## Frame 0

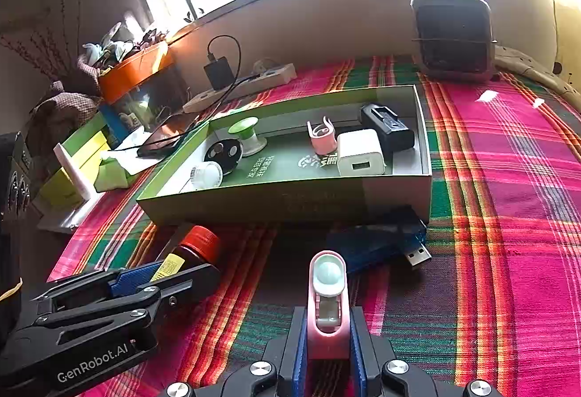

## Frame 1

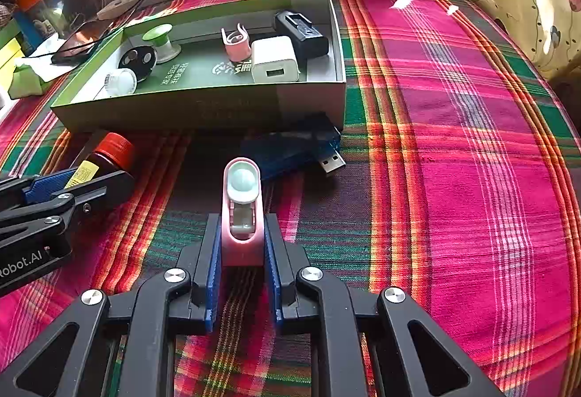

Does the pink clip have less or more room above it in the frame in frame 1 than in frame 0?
less
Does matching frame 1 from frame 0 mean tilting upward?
no
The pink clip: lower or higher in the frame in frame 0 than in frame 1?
lower
